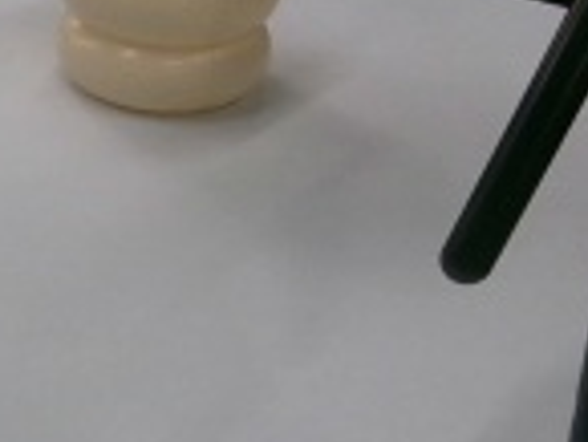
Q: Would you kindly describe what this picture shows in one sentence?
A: A pale grey surface with the rounded, glossy cream base of an object at the top left, a black rod with a rounded tip reaching in from the upper right, and a sliver of something dark at the lower right edge.
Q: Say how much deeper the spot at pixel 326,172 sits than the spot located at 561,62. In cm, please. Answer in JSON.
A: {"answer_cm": 17.5}
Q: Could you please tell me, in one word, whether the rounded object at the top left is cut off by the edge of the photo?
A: Yes
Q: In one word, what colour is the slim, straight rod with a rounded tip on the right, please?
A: Black
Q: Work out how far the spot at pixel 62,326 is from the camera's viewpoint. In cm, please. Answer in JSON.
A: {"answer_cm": 27.2}
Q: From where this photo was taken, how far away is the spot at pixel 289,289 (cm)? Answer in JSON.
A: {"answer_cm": 31.1}
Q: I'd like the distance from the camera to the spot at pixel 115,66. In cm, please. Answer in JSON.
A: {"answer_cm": 38.9}
